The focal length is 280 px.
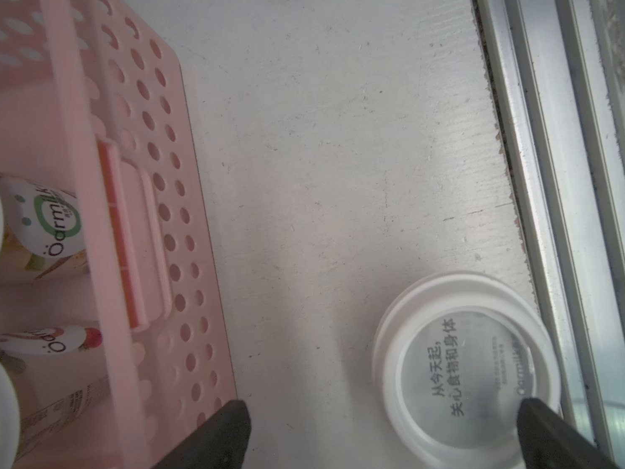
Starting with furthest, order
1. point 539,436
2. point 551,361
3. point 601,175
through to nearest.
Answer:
1. point 601,175
2. point 551,361
3. point 539,436

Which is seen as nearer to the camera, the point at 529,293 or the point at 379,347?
the point at 379,347

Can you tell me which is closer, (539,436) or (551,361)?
(539,436)

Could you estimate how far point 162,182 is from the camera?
163 mm

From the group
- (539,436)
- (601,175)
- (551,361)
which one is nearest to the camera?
(539,436)

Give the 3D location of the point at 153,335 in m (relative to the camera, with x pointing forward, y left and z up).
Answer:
(0.130, 0.063, -0.040)

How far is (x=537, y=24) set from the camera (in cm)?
15.0

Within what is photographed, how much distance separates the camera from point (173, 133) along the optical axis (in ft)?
0.600

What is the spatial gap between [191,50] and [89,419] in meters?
0.241

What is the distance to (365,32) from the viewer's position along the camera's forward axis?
177 millimetres

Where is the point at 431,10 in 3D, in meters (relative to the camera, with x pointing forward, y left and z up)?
(0.167, -0.074, 0.129)

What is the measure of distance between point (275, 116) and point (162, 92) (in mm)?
60

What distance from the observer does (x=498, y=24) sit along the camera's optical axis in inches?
6.14

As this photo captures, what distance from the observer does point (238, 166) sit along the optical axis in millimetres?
197

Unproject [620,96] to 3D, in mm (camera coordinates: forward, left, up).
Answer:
(136, -181, 78)

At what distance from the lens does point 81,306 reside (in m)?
0.225

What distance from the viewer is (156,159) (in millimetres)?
164

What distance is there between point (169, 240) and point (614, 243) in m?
0.251

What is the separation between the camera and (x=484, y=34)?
0.163m

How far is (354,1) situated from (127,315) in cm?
19.9

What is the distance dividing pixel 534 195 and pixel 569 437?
0.136 m

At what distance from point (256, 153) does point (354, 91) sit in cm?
7.3

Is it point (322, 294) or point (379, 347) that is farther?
point (322, 294)
